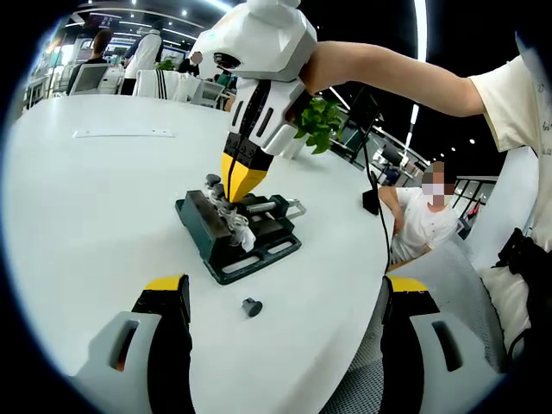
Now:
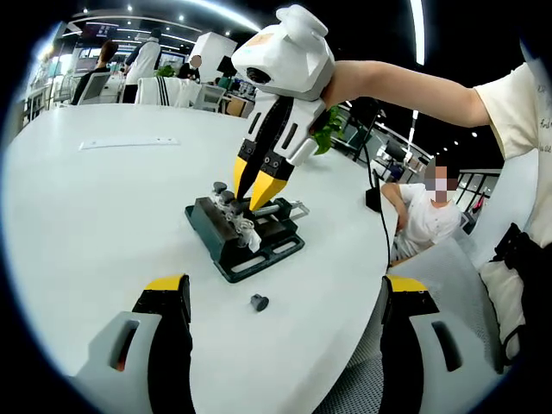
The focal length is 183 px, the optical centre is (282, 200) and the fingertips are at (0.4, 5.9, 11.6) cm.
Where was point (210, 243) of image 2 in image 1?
[200, 240]
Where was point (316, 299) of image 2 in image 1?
[314, 303]
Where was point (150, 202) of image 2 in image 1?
[140, 194]
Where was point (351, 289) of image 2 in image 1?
[349, 292]
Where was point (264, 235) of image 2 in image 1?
[258, 233]
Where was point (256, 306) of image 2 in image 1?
[248, 312]
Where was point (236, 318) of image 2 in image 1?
[229, 322]
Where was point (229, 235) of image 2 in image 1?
[221, 232]
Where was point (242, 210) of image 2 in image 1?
[236, 206]
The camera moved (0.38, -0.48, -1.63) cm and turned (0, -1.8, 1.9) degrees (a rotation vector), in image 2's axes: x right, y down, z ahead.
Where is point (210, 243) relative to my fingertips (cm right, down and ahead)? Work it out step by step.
In image 1: (200, 240)
Lens distortion: small
With the camera's turn undone = (200, 240) rotated by (0, 1.8, -1.9) degrees = (208, 242)
Disparity in x = 208 − 210 = -2 px, too small to triangulate
Depth ≈ 19.8 cm
Right of the camera ≈ -8.4 cm
Down from the camera ≈ 5.1 cm
From the fingertips = (right, down, depth) − fingertips = (-8.4, 5.1, 19.8) − (0.4, 5.9, 11.6) = (-8.8, -0.8, 8.2) cm
Between the fingers? no
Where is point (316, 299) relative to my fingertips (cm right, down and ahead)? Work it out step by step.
In image 1: (314, 303)
Lens distortion: too large to triangulate
Depth ≈ 21.0 cm
Right of the camera ≈ 4.5 cm
Down from the camera ≈ 13.0 cm
From the fingertips = (right, down, depth) − fingertips = (4.5, 13.0, 21.0) − (0.4, 5.9, 11.6) = (4.1, 7.1, 9.4) cm
Between the fingers? no
